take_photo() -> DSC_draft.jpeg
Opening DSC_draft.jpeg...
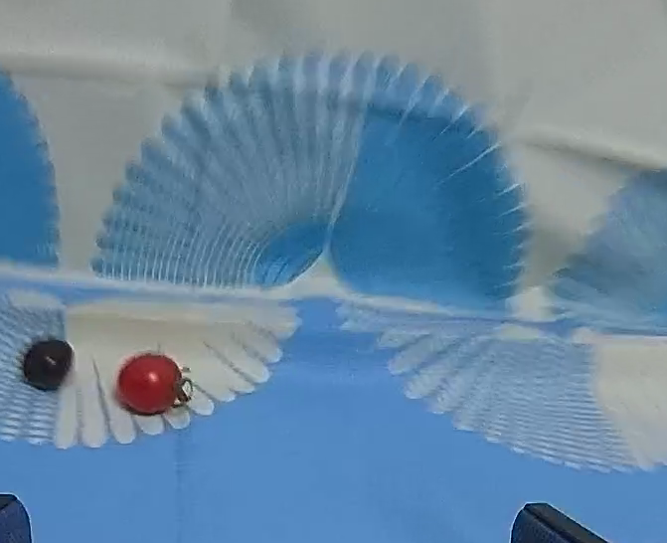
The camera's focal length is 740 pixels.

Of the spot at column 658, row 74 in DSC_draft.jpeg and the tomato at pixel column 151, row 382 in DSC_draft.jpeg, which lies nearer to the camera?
the tomato at pixel column 151, row 382 in DSC_draft.jpeg
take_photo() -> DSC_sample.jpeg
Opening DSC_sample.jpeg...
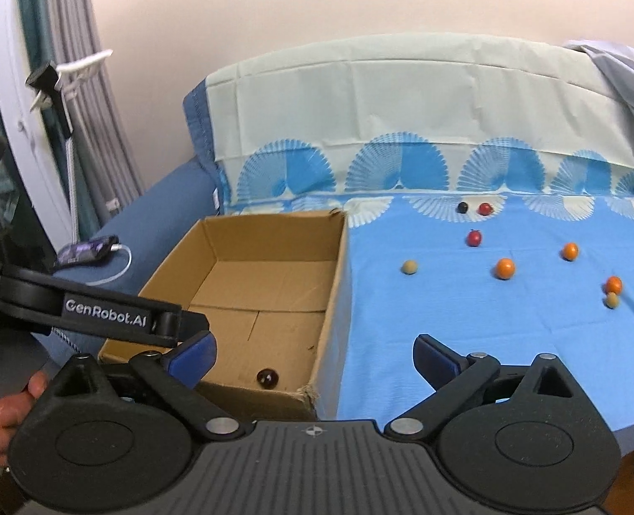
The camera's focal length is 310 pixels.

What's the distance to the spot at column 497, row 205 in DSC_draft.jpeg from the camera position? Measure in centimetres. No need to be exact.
~47cm
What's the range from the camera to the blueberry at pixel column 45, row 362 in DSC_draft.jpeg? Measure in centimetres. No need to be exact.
~36cm
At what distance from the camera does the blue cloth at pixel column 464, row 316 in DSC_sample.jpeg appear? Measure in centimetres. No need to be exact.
~45cm
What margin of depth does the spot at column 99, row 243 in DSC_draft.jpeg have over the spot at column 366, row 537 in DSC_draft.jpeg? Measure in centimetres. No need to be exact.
~13cm
